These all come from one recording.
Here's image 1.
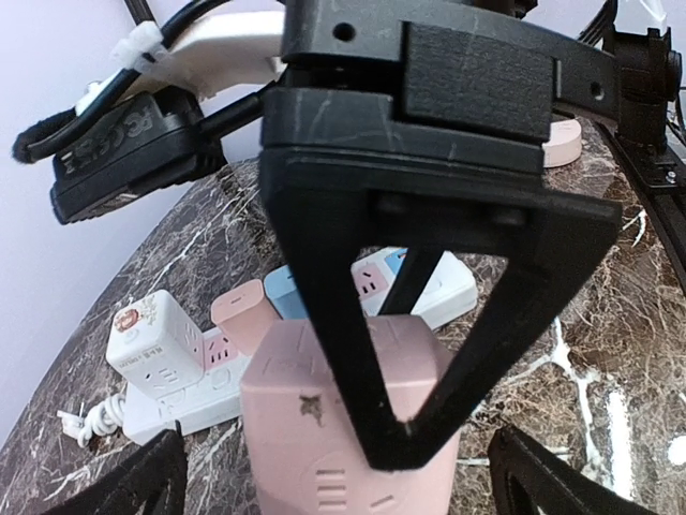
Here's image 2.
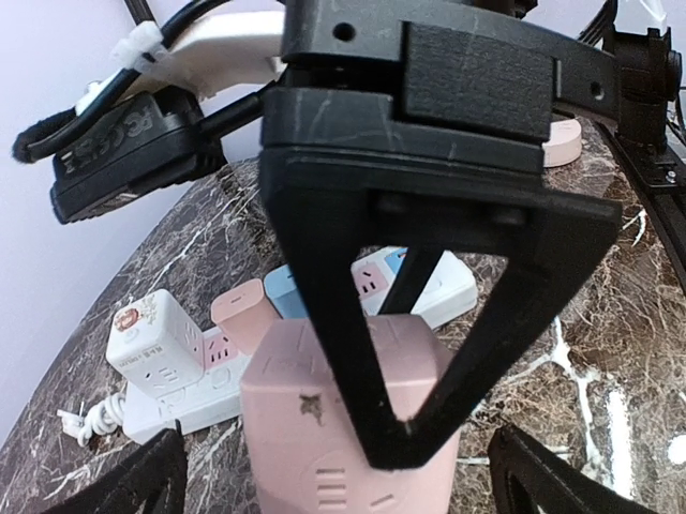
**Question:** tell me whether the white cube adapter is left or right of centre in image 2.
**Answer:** Left

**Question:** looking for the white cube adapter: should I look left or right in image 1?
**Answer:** Left

